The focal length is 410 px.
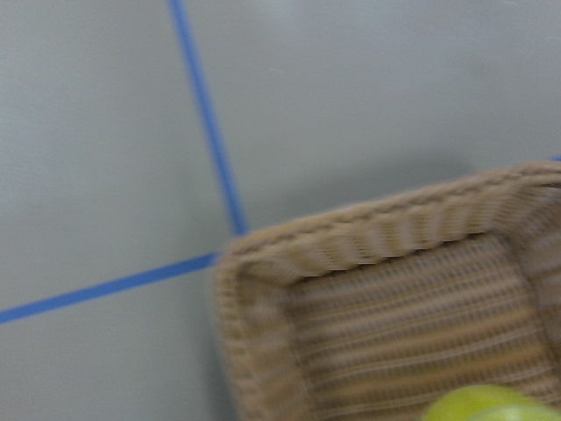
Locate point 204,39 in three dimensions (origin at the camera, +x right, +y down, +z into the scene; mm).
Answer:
(-64, -147, 345)

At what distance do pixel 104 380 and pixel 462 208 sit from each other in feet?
0.931

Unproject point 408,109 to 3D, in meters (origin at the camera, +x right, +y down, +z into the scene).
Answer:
(0.101, -0.081, 0.322)

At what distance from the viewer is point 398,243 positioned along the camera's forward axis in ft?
0.921

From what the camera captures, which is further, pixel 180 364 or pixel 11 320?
pixel 11 320

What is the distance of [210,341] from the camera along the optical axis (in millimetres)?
300

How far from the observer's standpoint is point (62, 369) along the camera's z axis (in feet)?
1.026

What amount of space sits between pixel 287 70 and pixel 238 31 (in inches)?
2.17

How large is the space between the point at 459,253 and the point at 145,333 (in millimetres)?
239

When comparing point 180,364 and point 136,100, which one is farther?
point 136,100

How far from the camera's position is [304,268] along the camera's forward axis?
28.3cm

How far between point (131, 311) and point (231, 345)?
10.9 centimetres

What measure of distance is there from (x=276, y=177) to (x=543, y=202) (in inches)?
7.13

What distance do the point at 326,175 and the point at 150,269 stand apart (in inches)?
6.15

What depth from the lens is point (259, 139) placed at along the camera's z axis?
32.9 centimetres

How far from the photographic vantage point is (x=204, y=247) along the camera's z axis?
1.043ft

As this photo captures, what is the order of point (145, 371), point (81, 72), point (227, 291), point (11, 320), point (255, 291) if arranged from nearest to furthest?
point (227, 291), point (255, 291), point (145, 371), point (11, 320), point (81, 72)

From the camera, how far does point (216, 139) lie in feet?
1.089

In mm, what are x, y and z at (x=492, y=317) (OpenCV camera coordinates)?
(147, 73, 283)

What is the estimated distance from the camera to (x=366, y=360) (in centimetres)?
28.7

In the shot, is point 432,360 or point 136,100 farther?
point 136,100

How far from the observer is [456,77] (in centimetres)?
32.2

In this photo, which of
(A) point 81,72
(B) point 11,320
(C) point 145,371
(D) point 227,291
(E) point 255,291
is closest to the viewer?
(D) point 227,291
